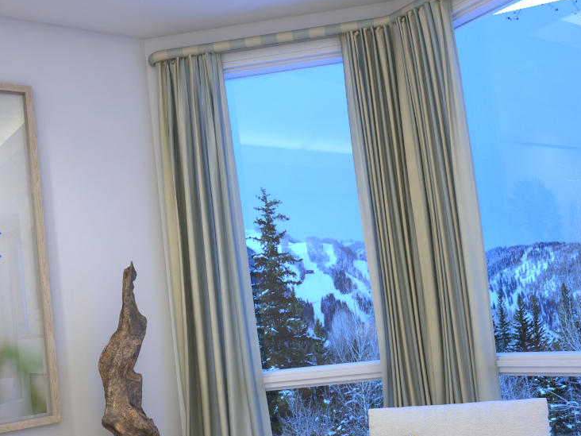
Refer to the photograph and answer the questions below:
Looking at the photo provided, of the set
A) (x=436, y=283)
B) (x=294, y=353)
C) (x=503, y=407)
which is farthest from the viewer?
(x=294, y=353)

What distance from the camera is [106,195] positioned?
328 centimetres

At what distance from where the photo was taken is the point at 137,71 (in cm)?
349

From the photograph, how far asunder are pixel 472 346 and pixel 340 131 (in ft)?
3.95

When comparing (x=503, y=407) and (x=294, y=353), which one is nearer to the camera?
(x=503, y=407)

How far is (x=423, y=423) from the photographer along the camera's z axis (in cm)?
244

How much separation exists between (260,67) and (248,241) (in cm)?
84

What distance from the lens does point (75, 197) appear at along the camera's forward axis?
3.19 metres

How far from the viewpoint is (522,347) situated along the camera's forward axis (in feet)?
9.52

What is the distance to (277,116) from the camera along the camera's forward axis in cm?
349

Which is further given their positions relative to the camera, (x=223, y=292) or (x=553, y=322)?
(x=223, y=292)

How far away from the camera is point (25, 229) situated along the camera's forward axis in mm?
3020

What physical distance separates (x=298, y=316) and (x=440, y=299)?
69cm

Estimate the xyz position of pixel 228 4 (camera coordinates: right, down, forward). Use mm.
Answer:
(-277, -958, 3259)

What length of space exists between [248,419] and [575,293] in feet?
5.05

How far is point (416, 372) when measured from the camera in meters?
3.16

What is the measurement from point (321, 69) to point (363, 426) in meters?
1.72

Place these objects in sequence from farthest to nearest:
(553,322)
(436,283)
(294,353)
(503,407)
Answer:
1. (294,353)
2. (436,283)
3. (553,322)
4. (503,407)

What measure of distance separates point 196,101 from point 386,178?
3.20 ft

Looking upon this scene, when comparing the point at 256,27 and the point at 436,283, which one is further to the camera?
the point at 256,27

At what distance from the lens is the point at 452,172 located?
309cm

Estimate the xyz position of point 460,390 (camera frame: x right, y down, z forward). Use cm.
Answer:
(74, 75, 302)

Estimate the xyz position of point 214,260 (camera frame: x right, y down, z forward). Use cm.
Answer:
(-36, 20, 333)
